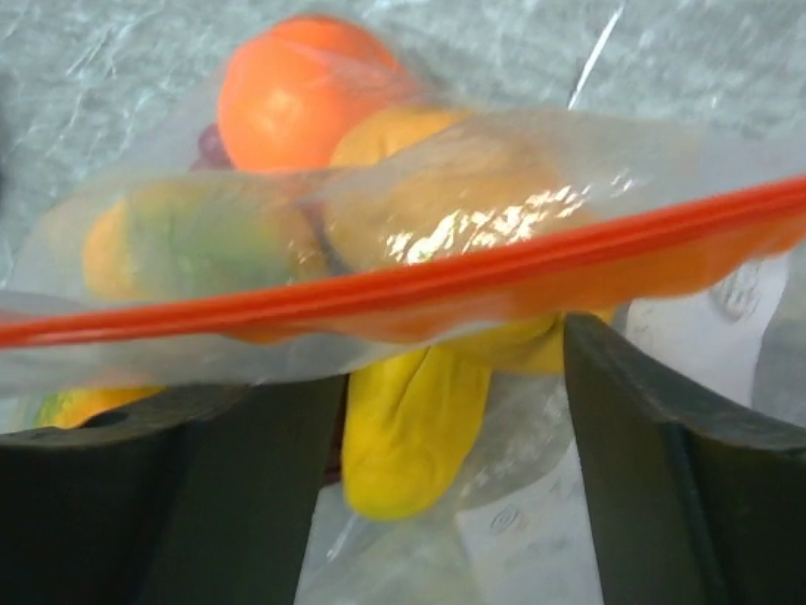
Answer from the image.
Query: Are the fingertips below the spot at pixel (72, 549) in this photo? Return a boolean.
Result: False
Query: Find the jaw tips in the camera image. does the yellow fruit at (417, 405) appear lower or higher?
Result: Lower
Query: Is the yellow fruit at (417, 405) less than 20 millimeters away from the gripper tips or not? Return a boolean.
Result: False
